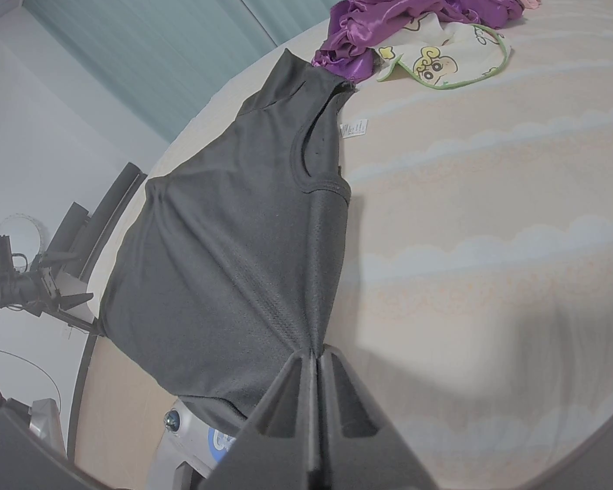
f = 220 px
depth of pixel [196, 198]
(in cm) 27cm.
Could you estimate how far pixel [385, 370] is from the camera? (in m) 0.09m.
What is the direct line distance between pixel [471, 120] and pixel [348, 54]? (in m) 0.18m.
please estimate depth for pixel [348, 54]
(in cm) 21cm.
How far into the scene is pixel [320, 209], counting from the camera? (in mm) 134mm.
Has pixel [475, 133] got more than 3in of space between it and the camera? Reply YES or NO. YES.
